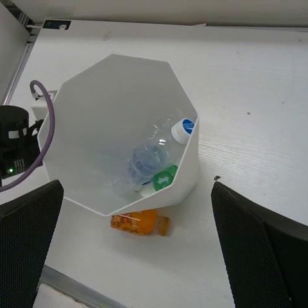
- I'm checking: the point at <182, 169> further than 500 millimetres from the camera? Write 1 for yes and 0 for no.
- 0
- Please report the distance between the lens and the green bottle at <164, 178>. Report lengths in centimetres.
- 47.1 centimetres
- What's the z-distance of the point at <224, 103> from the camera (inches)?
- 23.0 inches
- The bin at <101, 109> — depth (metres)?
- 0.419 metres
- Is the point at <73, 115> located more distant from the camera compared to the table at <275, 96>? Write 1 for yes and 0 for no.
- 0
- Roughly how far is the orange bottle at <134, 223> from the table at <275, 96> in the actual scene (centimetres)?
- 40.7 centimetres
